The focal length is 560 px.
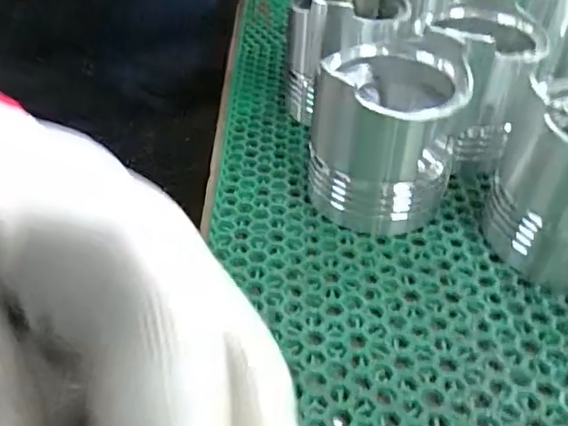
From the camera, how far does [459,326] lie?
0.289m

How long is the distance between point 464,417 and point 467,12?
267 millimetres

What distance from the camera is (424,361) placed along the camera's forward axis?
27.3cm

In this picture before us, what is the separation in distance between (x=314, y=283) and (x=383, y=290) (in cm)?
3.7

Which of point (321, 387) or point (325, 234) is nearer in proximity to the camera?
point (321, 387)

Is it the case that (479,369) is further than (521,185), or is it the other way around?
(521,185)

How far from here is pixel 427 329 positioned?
0.287 metres

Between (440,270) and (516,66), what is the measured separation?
12.5 cm

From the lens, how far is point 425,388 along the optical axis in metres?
0.262

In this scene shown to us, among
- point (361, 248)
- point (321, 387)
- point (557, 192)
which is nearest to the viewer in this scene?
point (321, 387)

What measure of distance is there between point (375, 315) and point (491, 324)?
58mm

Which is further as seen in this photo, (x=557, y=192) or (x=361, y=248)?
(x=361, y=248)

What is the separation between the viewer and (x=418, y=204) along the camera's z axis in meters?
0.326

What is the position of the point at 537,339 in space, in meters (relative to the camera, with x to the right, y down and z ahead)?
(0.124, 0.062, 0.284)

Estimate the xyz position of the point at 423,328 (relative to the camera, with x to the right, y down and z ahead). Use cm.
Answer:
(7.0, 5.8, 28.8)

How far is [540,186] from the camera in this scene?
0.304 metres

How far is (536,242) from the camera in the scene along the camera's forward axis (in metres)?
0.314

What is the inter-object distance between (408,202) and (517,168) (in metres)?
0.060

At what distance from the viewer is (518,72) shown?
0.329 m

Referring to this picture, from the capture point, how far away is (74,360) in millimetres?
102

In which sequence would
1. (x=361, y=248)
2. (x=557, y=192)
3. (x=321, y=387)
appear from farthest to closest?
(x=361, y=248)
(x=557, y=192)
(x=321, y=387)

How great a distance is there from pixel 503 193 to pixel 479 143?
0.183 feet

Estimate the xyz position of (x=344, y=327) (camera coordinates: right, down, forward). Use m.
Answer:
(0.030, 0.058, 0.287)
